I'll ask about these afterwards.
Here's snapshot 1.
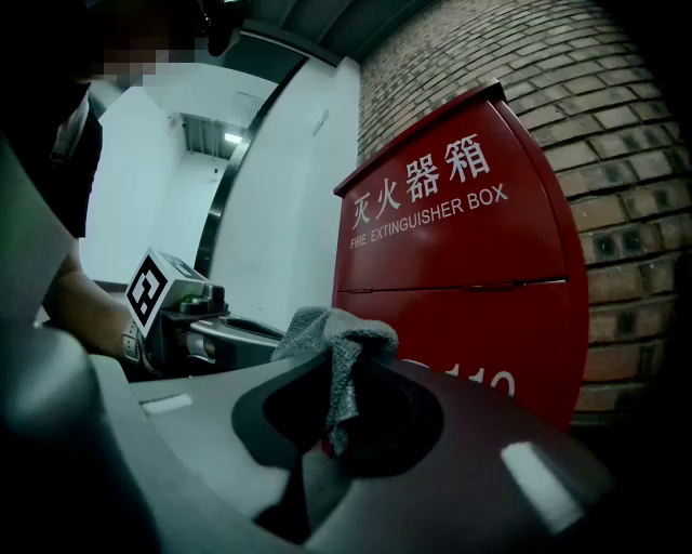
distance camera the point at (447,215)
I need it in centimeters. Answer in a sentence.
The point at (447,215) lies at roughly 15.6 centimeters from the camera.
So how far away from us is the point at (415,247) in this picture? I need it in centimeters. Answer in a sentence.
The distance from the camera to the point at (415,247) is 18.5 centimeters.
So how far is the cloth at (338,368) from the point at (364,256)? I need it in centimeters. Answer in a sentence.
The point at (364,256) lies at a distance from the cloth at (338,368) of about 18.8 centimeters.
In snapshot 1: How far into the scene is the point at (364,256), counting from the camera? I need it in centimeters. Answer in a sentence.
Looking through the camera, the point at (364,256) is about 25.8 centimeters away.
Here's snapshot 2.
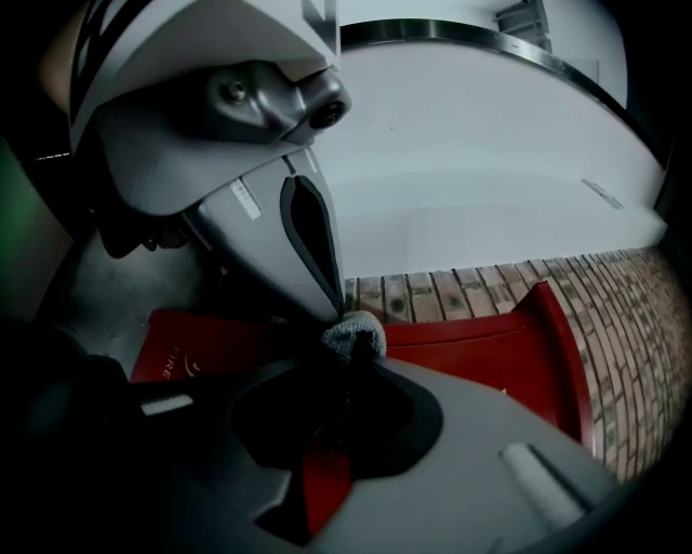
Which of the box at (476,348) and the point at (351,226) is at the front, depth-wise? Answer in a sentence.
Between the point at (351,226) and the box at (476,348), the nearer to the camera turns out to be the box at (476,348).
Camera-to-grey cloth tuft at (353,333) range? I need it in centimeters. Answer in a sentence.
The camera is separated from the grey cloth tuft at (353,333) by 8.3 centimeters.
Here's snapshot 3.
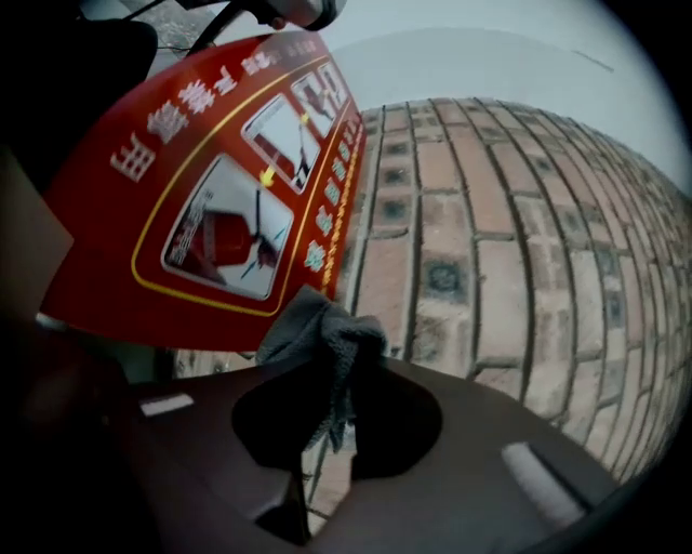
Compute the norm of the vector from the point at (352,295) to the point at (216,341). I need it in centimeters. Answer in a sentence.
The distance from the point at (352,295) to the point at (216,341) is 13.3 centimeters.
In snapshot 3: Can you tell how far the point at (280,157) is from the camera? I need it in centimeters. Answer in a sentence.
The z-distance from the camera to the point at (280,157) is 9.8 centimeters.
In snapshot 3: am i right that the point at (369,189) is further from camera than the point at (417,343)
Yes.
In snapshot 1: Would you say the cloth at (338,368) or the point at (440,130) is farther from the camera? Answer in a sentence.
Measured from the camera, the farther of the cloth at (338,368) and the point at (440,130) is the point at (440,130).
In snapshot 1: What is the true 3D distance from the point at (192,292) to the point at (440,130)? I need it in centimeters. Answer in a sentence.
Between the point at (192,292) and the point at (440,130), the distance is 36.6 centimeters.
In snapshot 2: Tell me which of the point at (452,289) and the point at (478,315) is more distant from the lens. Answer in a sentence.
Measured from the camera, the farther of the point at (452,289) and the point at (478,315) is the point at (452,289).
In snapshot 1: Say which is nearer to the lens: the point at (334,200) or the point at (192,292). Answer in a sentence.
Between the point at (192,292) and the point at (334,200), the nearer to the camera turns out to be the point at (192,292).
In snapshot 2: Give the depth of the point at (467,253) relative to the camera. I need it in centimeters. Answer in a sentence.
The point at (467,253) has a depth from the camera of 32.7 centimeters.
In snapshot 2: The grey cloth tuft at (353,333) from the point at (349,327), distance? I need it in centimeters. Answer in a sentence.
The 3D distance between the grey cloth tuft at (353,333) and the point at (349,327) comes to 0.4 centimeters.
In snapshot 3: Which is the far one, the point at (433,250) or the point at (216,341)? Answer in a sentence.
Between the point at (433,250) and the point at (216,341), the more distant from the lens is the point at (433,250).
